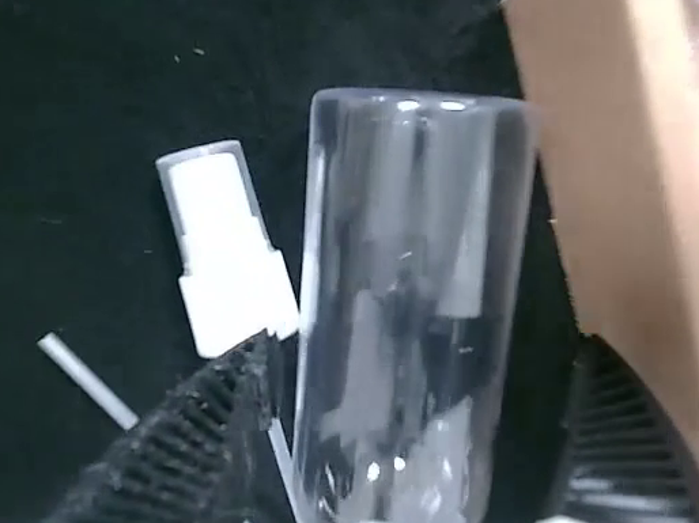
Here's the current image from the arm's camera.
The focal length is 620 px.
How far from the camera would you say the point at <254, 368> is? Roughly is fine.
114 mm from the camera.
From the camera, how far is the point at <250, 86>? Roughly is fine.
The point at <250, 86> sits about 136 mm away.
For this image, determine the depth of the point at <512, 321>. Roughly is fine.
I'd say 144 mm.
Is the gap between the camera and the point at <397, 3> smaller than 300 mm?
yes
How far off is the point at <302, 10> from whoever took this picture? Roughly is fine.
About 133 mm.
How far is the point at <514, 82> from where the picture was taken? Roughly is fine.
Looks like 139 mm.
